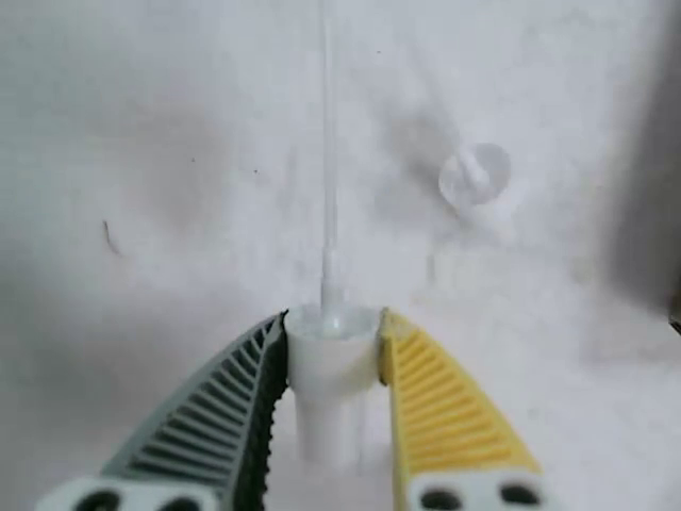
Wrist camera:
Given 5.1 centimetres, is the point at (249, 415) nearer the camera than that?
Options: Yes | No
No
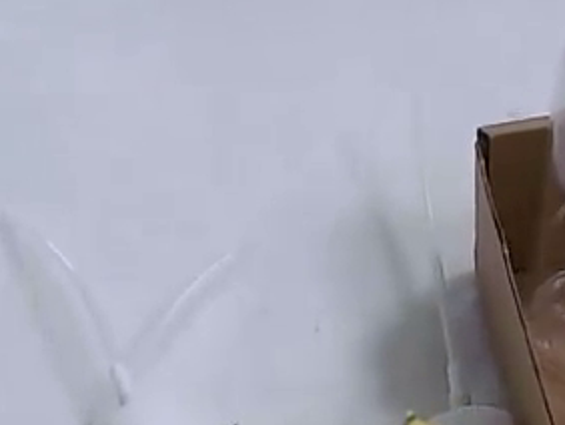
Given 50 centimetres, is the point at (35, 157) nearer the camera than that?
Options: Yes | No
Yes
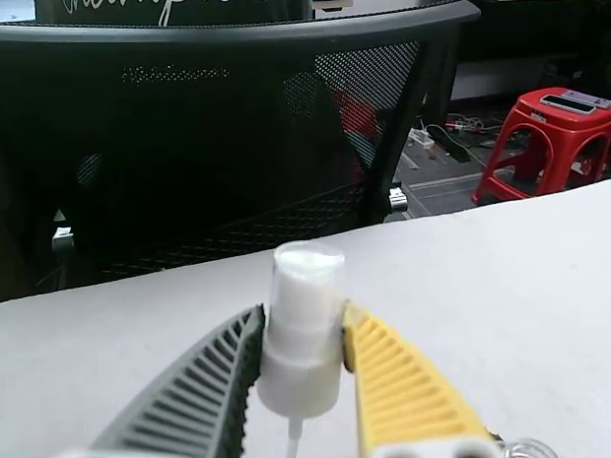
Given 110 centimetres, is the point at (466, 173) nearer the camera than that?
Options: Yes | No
No
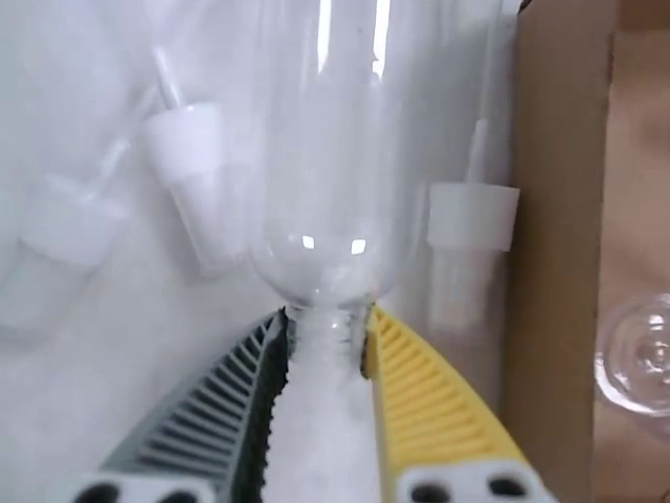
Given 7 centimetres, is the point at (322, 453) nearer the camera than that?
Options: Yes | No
No
